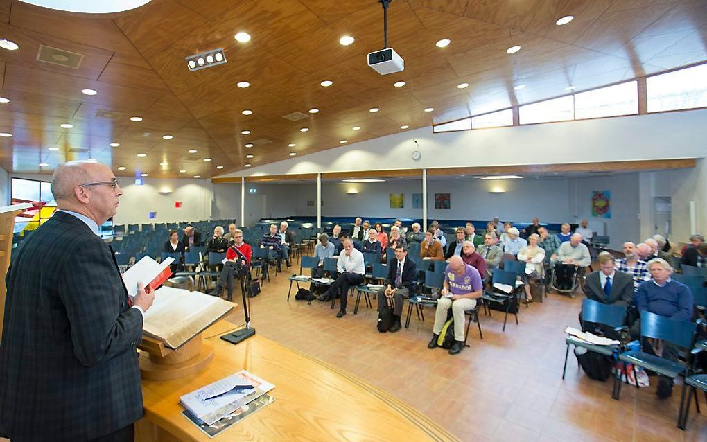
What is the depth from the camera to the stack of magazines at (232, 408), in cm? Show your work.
Opposite edges: (191, 422), (263, 379)
Actual size across the view: about 30.3 cm
Size in the image = sqrt((263 - 191)^2 + (422 - 379)^2) = 84 px
Focal length: about 350 px
Depth = focal length * actual size / size in the image = 350 * 30.3 / 84 = 126.2 cm
